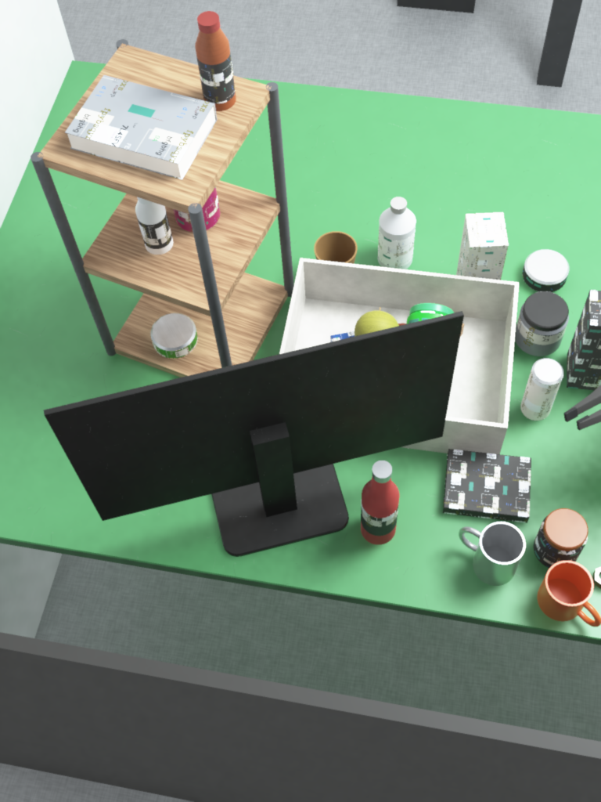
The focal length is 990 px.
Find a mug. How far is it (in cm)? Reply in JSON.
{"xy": [498, 548], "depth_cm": 166.3}
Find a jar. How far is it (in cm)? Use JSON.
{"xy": [560, 537], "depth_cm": 157.1}
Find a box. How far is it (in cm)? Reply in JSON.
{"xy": [483, 246], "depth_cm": 173.4}
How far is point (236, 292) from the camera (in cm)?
193.0
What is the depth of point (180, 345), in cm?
183.3
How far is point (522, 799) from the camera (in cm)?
152.5
